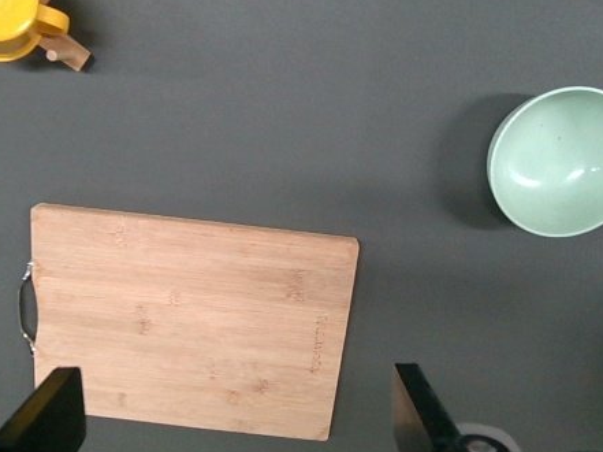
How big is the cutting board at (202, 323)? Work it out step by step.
True size ≈ 32.2 cm
Edges: (37, 305), (343, 340)
Size in pixels = √((343 − 37)² + (340 − 305)²) = 308 px
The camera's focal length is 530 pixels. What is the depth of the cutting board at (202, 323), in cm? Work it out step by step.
Depth = focal length × true size / size in pixels = 530 × 32.2 / 308 = 55.4 cm
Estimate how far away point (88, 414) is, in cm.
59.2
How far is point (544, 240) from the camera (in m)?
0.532
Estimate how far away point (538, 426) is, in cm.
58.8
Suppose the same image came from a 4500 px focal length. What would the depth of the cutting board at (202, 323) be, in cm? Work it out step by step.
Depth = focal length × true size / size in pixels = 4500 × 32.2 / 308 = 470.5 cm
